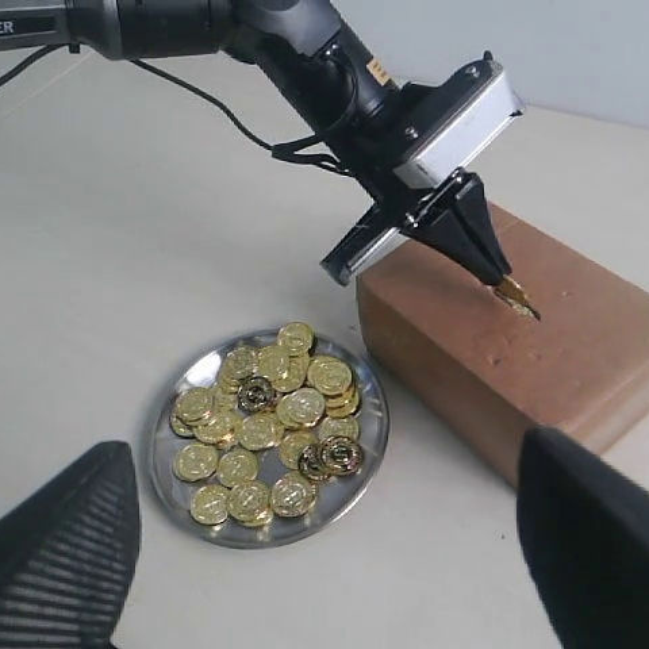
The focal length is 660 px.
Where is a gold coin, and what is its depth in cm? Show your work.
Location: (208, 510)
Endpoints: (209, 486), (209, 525)
Span in pixels = 525 - 486 = 39 px
Physical span ≈ 3.1 cm
Distance from the camera = focal length * physical span / span in pixels = 660 * 3.1 / 39 = 52.5 cm
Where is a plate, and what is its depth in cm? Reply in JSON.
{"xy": [338, 494], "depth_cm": 51.7}
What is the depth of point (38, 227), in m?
0.799
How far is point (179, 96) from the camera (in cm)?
93.9
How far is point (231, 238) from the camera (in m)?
0.731
